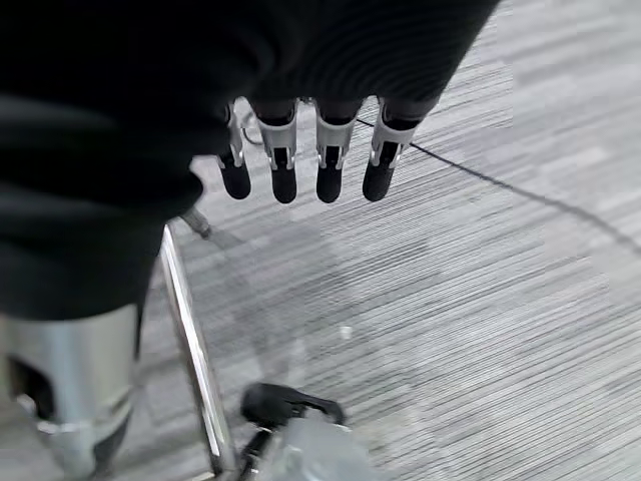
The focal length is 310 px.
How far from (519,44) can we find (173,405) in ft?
3.614

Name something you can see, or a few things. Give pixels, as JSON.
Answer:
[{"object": "table leg", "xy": [194, 361]}]

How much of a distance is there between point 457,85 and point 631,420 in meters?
0.758

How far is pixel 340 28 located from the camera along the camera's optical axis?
6.1 cm

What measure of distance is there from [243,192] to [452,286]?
21.80 inches

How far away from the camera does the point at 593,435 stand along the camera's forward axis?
56.4 centimetres

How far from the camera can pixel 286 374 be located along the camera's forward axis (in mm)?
590

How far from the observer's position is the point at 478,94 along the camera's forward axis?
28.64 inches

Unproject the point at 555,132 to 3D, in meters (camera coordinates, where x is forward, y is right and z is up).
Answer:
(0.699, 0.553, 0.272)

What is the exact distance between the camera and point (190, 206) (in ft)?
0.269

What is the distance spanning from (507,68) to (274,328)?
800 millimetres

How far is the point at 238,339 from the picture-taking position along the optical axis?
60.6cm

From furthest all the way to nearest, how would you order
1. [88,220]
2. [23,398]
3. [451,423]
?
[451,423], [23,398], [88,220]

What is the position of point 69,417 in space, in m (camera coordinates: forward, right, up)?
(0.104, -0.078, -0.053)

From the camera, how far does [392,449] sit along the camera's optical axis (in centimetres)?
56.2

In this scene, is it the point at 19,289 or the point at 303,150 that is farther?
the point at 303,150

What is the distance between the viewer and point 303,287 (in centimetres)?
62.8

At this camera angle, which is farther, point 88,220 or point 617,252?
point 617,252
